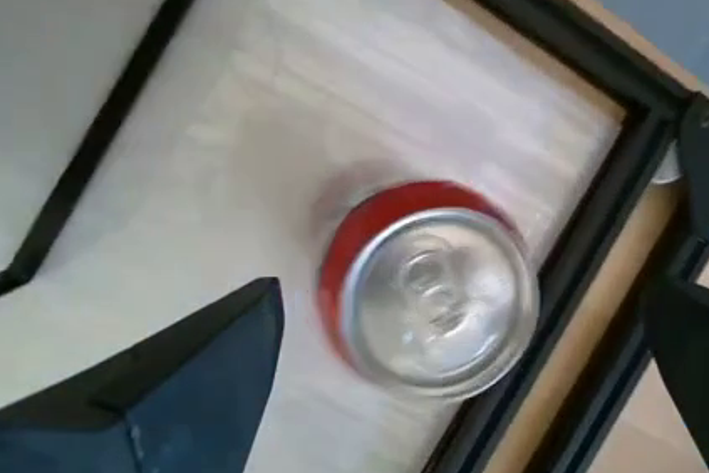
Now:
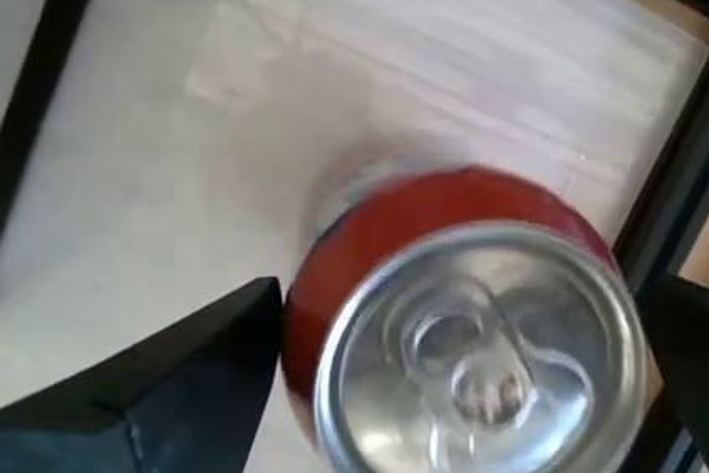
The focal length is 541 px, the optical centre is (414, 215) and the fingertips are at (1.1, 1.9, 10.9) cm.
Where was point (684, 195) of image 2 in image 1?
[594, 232]
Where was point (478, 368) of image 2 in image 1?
[440, 293]
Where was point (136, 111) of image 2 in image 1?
[185, 126]
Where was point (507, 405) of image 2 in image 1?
[454, 315]
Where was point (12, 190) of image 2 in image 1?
[86, 176]
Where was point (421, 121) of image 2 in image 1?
[400, 163]
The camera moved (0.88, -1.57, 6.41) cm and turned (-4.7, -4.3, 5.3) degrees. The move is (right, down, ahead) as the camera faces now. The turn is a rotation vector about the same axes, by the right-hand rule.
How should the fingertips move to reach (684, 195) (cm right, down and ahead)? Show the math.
In image 1: (594, 232)
Lens distortion: small
With the camera's turn undone = (594, 232) rotated by (4.7, 4.3, -5.3) degrees = (639, 168)
Disparity in x = 639 - 684 = -45 px
Pixels from centre = 639 - 414 = 225 px
Depth = (focal length * move right - pixels from centre * move ahead) / disparity = (541 * 0.88 - 225 * 6.41) / (-45) = (476.08 - 1442.25) / (-45) = -966.17 / (-45) = 21.5 cm
Right of the camera = (x - centre x) * depth / focal length = (684 - 414) * 21.5 / 541 = 10.7 cm
Down from the camera = (y - centre y) * depth / focal length = (195 - 215) * 21.5 / 541 = -0.8 cm
Offset = (right, down, depth) - fingertips = (10.7, -0.8, 21.5) - (1.1, 1.9, 10.9) = (9.6, -2.7, 10.6) cm
Is that point where the fingertips would close? no
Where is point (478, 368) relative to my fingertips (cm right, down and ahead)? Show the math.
In image 1: (440, 293)
Lens distortion: small
With the camera's turn undone = (440, 293) rotated by (4.7, 4.3, -5.3) degrees = (486, 244)
Disparity in y = 244 - 368 = -124 px
Pixels from centre = 244 - 215 = 29 px
Depth = (focal length * move down - pixels from centre * move ahead) / disparity = (541 * (-1.57) - 29 * 6.41) / (-124) = (-849.37 - 185.89) / (-124) = -1035.26 / (-124) = 8.3 cm
Right of the camera = (x - centre x) * depth / focal length = (478 - 414) * 8.3 / 541 = 1.0 cm
Down from the camera = (y - centre y) * depth / focal length = (368 - 215) * 8.3 / 541 = 2.3 cm
Offset = (right, down, depth) - fingertips = (1.0, 2.3, 8.3) - (1.1, 1.9, 10.9) = (-0.1, 0.4, -2.6) cm
Is that point where the fingertips would close? maybe
